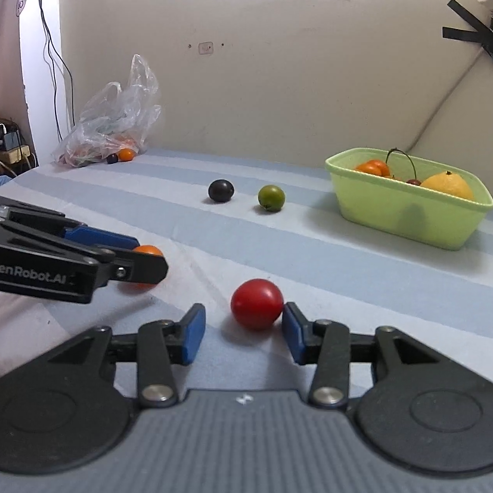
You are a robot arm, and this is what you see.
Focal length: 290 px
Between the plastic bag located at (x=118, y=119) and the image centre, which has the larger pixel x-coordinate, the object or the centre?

the centre

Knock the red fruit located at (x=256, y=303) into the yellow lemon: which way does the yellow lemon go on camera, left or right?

right

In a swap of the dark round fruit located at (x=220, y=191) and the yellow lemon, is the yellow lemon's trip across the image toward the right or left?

left

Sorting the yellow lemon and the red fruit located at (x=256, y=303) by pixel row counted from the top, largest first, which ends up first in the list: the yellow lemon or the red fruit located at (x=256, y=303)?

the red fruit

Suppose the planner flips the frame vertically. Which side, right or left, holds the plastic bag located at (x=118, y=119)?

left

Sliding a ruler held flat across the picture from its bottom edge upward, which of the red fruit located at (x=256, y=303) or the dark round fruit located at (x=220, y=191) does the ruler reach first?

the red fruit

